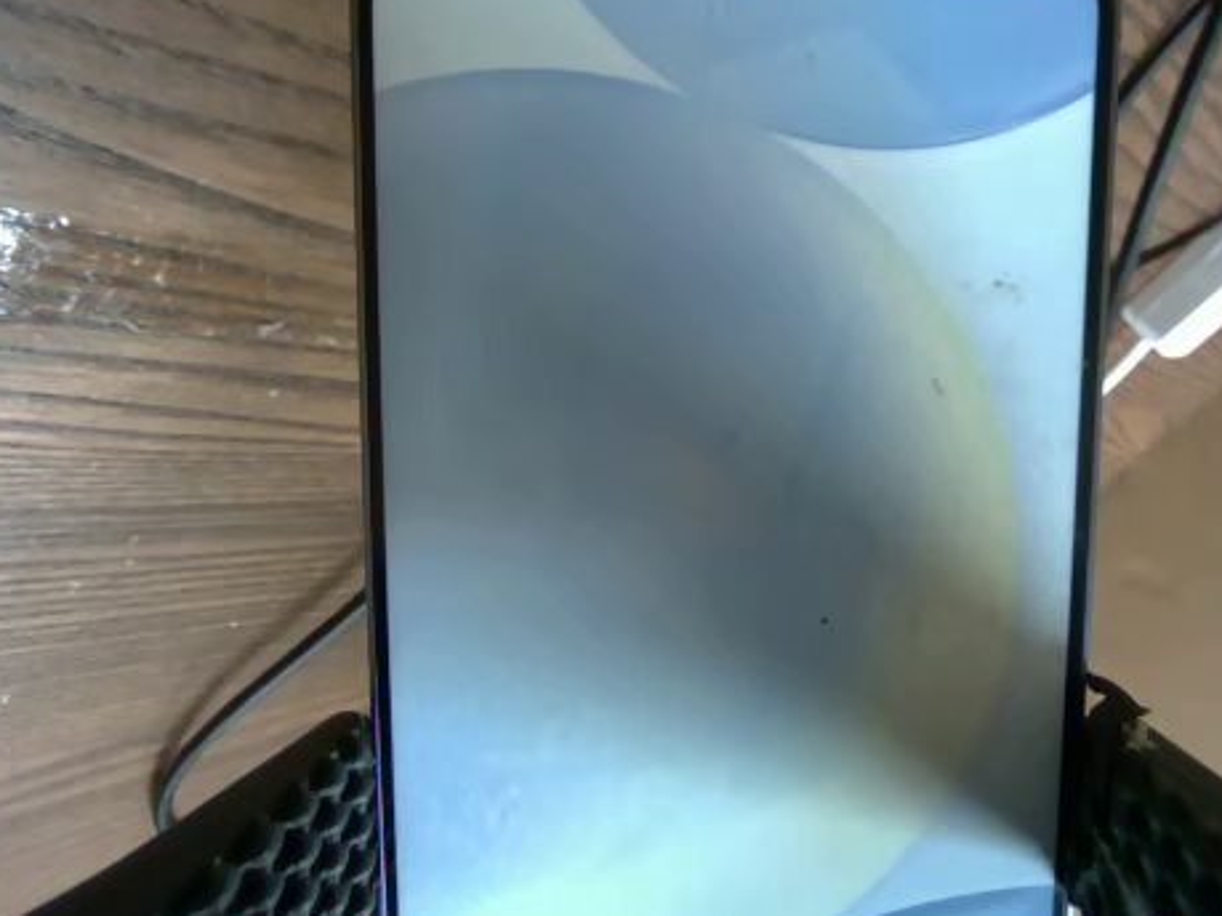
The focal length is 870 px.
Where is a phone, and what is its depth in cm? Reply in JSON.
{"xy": [730, 203], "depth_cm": 7.8}
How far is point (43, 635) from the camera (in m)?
0.17
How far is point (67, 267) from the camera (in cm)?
11.3
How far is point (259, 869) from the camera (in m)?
0.07
